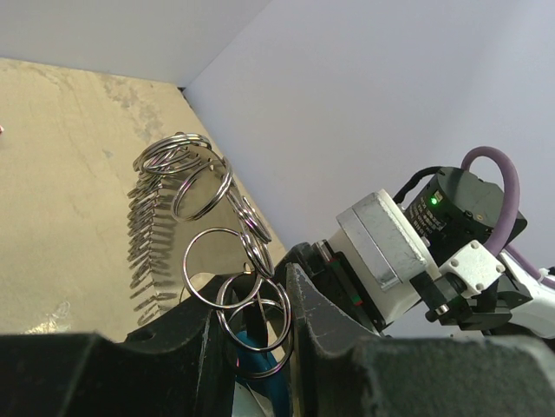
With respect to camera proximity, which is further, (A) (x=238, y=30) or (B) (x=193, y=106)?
(B) (x=193, y=106)

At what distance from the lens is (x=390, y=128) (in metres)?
0.774

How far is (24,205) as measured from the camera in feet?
1.348

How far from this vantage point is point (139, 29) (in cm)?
62.3

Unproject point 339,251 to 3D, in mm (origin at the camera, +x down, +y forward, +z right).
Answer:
(24, 203, 34)

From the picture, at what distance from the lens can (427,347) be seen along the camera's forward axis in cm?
3.3

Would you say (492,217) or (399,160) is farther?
(399,160)

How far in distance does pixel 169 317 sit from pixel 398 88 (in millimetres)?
784

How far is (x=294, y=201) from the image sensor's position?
0.894m

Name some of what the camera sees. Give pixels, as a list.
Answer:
- rings (205, 187)

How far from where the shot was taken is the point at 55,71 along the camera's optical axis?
1.854 ft

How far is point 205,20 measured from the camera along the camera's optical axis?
71.6 cm

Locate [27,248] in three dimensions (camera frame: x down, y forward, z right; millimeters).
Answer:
(43, 388, -297)

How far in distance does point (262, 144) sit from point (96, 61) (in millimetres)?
409

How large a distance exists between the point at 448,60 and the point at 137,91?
66.4cm

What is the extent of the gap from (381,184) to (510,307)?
21.52 inches

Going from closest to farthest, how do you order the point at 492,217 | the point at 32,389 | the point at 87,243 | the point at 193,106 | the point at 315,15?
the point at 32,389 → the point at 492,217 → the point at 87,243 → the point at 315,15 → the point at 193,106

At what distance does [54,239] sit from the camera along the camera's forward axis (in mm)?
418
